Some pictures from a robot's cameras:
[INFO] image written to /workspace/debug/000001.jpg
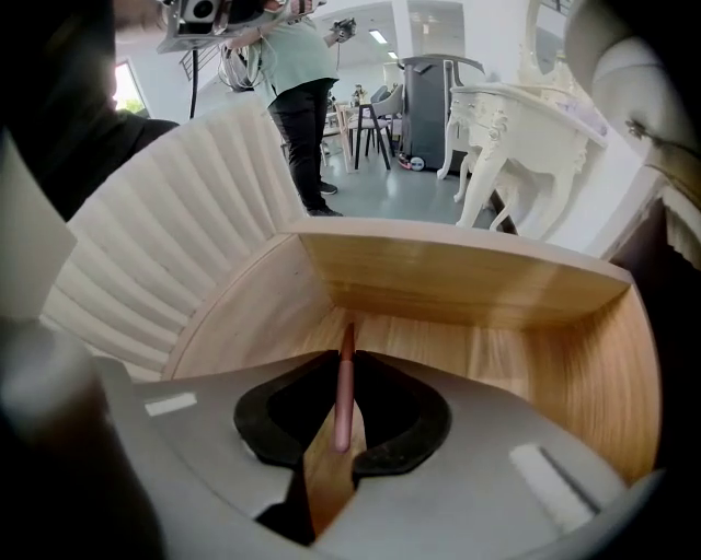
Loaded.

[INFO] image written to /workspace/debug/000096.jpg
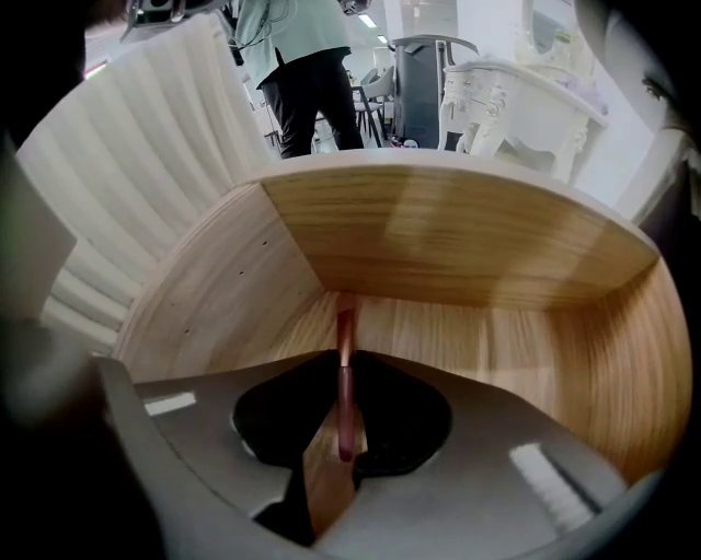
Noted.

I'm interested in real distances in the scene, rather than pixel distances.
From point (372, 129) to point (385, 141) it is 0.3 metres.
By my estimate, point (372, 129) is 1.3 metres from the camera.
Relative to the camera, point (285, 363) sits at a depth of 0.1 metres.
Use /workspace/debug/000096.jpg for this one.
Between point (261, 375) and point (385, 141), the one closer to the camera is point (261, 375).
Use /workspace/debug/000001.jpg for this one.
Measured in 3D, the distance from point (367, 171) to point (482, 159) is 1.3 metres.
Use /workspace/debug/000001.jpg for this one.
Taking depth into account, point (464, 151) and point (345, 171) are 1.2 metres apart.
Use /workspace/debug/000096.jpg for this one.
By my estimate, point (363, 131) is 1.8 metres from the camera.
